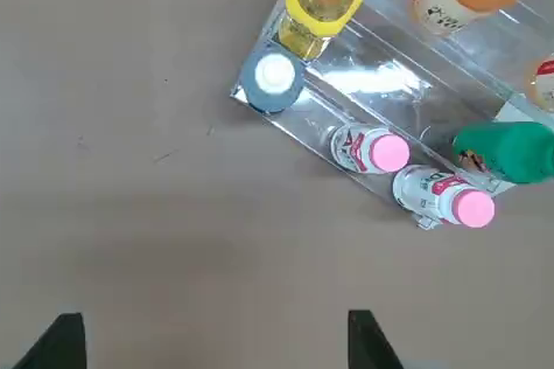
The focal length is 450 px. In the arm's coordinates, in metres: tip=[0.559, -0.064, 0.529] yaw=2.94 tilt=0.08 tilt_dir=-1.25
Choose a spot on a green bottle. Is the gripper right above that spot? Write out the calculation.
Green bottle: pixel (521, 151)
Going straight down, the gripper lands at: (255, 176)
Gap right in the picture: about 0.265 m
Gap up in the picture: about 0.045 m
Picture right, in the arm's axes = (cos(yaw), sin(yaw)) = (cos(2.94), sin(2.94)) = (-0.980, 0.200)
Picture up, in the arm's axes = (-sin(yaw), cos(yaw)) = (-0.200, -0.980)
Move = gap right * picture right + gap up * picture up = 0.265 * (-0.980, 0.200) + 0.045 * (-0.200, -0.980) = (-0.269, 0.009) m
New position = tip + move = (0.559, -0.064) + (-0.269, 0.009) = (0.290, -0.055) m
Length of the move = sqrt((-0.269)^2 + 0.009^2) = 0.269 m
Lined up (within 0.02 m)? 0.269 >= 0.02, so no
